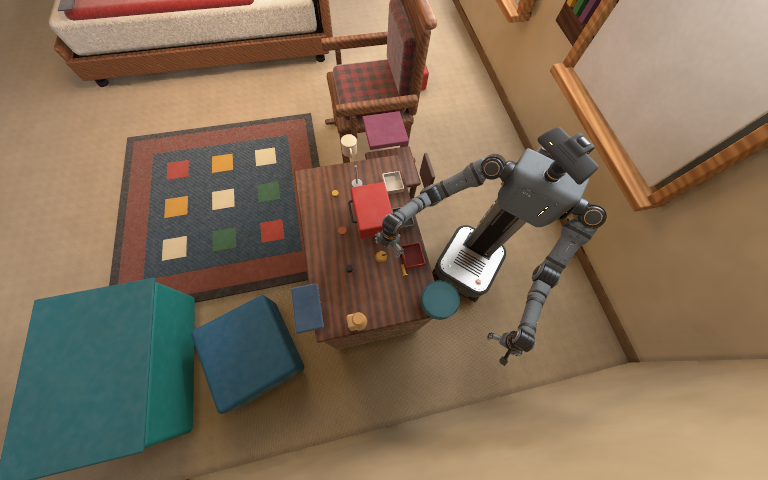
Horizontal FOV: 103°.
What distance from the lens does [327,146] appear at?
114.32 inches

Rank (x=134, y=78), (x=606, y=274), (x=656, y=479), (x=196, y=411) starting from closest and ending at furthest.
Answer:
(x=656, y=479) → (x=196, y=411) → (x=606, y=274) → (x=134, y=78)

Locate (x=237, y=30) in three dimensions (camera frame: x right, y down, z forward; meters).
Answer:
(-1.393, -1.993, 2.901)

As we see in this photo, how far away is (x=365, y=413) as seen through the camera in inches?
80.96

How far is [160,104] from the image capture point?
302.1 cm

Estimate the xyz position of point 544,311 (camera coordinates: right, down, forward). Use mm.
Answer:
(1249, 556, 2373)

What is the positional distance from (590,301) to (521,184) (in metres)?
1.750

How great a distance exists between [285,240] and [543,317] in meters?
2.123

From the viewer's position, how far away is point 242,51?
119.20 inches

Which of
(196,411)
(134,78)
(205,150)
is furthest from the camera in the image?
(134,78)

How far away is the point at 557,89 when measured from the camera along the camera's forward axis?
8.087ft

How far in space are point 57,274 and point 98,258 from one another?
289mm

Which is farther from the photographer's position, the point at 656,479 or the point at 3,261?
the point at 3,261

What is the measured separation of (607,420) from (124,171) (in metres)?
3.719

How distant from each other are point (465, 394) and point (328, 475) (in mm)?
1154

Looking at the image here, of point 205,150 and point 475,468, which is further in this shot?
point 205,150

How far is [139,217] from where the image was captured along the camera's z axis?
8.256 feet

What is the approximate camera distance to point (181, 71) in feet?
10.514

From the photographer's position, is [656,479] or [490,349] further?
[490,349]

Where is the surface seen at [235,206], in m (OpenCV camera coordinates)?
(-1.259, -0.284, 2.585)

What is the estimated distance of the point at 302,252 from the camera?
2.455 m

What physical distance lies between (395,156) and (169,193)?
6.751 ft

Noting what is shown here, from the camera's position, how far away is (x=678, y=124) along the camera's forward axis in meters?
1.579
